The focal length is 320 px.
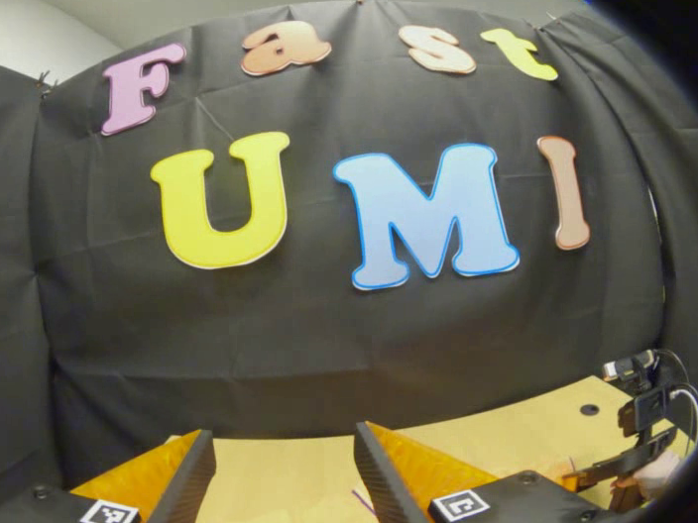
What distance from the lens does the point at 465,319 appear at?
69.7 cm

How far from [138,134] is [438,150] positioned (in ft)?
3.15

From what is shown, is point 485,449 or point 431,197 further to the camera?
point 431,197

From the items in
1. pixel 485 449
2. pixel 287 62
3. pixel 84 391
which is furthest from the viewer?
pixel 287 62

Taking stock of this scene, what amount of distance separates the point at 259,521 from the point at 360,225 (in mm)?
738

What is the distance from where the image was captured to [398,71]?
0.86m

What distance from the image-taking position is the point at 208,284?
0.72 m

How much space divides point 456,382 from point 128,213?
41.14 inches

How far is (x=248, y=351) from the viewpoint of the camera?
27.16 inches

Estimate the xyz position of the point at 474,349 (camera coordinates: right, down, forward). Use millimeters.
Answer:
(311, 226, 696)

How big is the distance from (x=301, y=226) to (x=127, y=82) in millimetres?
1120

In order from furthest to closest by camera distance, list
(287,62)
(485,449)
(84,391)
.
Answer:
(287,62) → (84,391) → (485,449)

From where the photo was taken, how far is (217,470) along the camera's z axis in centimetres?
50.3

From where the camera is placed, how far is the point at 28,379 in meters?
0.52

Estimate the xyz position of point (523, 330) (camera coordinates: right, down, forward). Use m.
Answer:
(0.455, 0.181, 0.709)

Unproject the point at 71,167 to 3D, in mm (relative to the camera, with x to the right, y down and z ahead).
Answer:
(-1004, -447, 809)

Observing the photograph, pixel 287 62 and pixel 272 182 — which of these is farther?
pixel 287 62

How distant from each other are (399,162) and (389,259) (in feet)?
0.95

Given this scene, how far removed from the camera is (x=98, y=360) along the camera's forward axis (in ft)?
2.20

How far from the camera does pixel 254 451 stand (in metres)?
0.60

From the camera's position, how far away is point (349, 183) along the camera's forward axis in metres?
0.77

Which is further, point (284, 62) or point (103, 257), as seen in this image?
point (284, 62)

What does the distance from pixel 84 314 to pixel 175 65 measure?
1138mm
